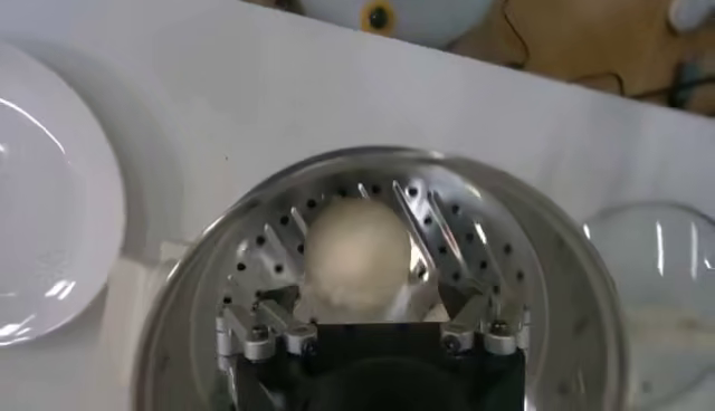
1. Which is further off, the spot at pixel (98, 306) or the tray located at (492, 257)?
The spot at pixel (98, 306)
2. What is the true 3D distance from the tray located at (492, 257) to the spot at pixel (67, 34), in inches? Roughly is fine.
18 in
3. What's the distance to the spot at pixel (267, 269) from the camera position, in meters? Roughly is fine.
0.27 m
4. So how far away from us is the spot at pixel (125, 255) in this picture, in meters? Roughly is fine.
0.40 m
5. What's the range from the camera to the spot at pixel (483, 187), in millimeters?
256 mm
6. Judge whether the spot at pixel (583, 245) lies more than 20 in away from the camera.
No
